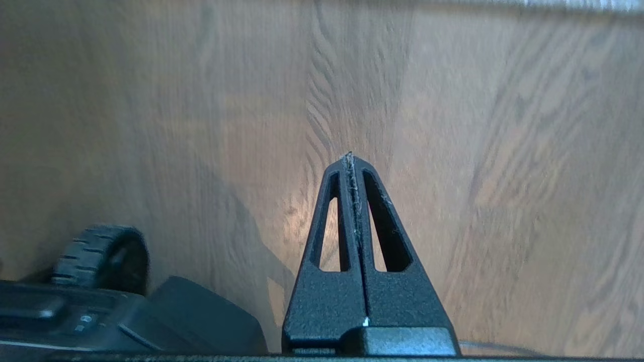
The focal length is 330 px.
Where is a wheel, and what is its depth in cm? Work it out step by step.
Pixel: (103, 262)
Edge pixels: (64, 252), (148, 262)
Size in pixels = √((148 - 64)² + (262 - 252)²) = 85 px
True size ≈ 11.9 cm
Distance from the camera = focal length × true size / size in pixels = 330 × 11.9 / 85 = 46.2 cm
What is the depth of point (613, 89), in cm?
41.8
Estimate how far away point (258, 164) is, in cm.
47.7
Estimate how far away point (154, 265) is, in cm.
55.1
